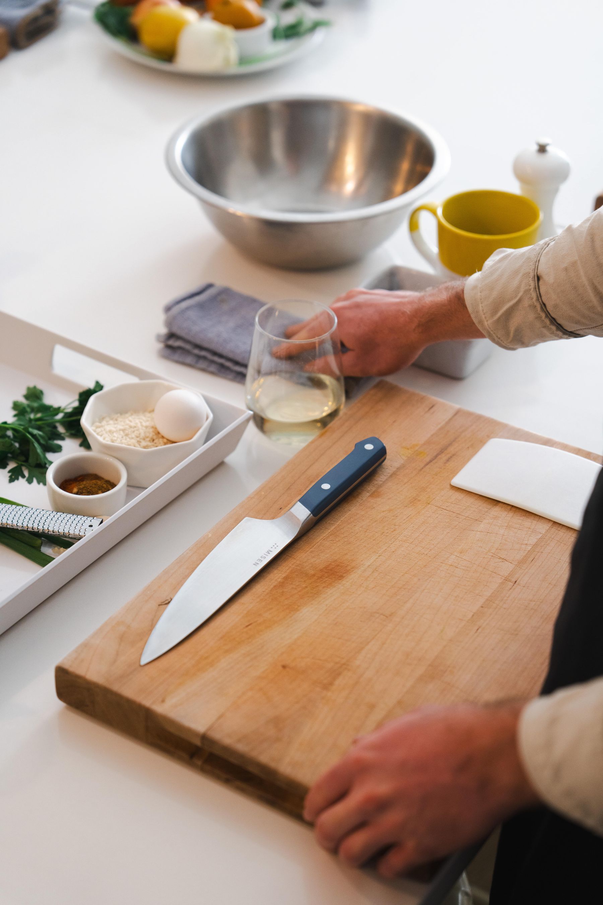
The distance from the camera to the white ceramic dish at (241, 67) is 68.5 inches.
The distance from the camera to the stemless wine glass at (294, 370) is 42.1 inches.
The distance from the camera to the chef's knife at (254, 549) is 37.7 inches.
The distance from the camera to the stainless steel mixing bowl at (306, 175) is 57.8 inches.
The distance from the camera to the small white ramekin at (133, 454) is 40.7 inches.
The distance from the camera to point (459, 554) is 38.2 inches.
